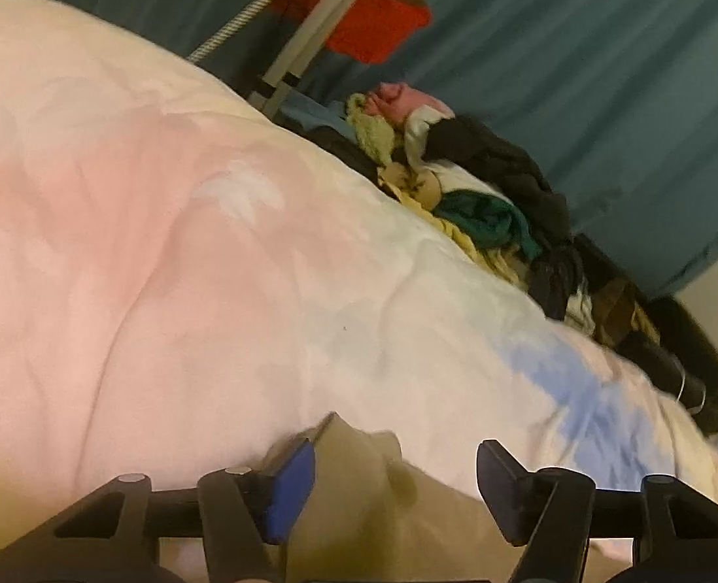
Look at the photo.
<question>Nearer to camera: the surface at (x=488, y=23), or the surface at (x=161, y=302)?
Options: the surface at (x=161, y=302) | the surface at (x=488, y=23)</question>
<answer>the surface at (x=161, y=302)</answer>
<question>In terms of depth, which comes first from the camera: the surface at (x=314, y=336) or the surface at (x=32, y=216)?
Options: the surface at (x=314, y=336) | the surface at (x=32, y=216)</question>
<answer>the surface at (x=32, y=216)</answer>
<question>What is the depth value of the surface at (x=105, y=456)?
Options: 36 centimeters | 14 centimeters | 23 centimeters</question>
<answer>14 centimeters</answer>
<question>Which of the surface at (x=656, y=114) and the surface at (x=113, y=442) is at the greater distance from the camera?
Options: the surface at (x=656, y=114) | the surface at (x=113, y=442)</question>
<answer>the surface at (x=656, y=114)</answer>
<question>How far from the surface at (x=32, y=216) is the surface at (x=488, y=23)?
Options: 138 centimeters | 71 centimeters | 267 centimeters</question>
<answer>138 centimeters</answer>
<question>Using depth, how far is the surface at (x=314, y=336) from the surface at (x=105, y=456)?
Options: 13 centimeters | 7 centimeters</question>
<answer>13 centimeters</answer>
